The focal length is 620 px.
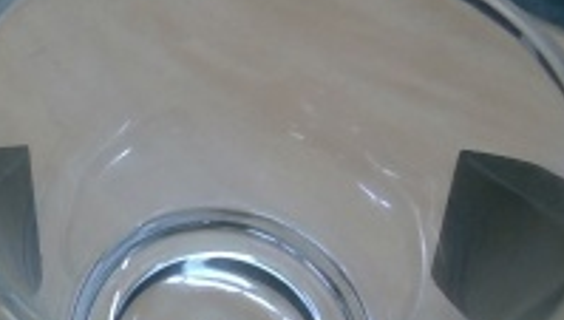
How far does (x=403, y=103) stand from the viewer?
113 millimetres

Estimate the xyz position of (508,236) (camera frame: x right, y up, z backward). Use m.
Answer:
(0.031, -0.011, -0.093)

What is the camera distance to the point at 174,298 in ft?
0.50

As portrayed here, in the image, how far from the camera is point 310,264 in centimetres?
15.5

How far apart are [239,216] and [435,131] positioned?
6.7 centimetres

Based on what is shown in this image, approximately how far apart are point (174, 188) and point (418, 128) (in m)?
0.07

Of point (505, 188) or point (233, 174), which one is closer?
point (505, 188)

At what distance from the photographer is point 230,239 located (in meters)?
0.16

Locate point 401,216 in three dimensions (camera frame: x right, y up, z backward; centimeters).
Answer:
(2.2, -1.1, -12.6)

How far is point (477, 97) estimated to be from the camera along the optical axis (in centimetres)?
10.0

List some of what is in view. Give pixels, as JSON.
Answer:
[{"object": "clear glass", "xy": [270, 202]}]

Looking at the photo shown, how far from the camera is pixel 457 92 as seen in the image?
0.10 metres

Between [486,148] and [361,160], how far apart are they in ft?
0.12

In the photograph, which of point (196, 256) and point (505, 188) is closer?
point (505, 188)

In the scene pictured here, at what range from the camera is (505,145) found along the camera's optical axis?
0.315ft

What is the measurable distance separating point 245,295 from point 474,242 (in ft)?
0.24

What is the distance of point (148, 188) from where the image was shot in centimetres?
14.8
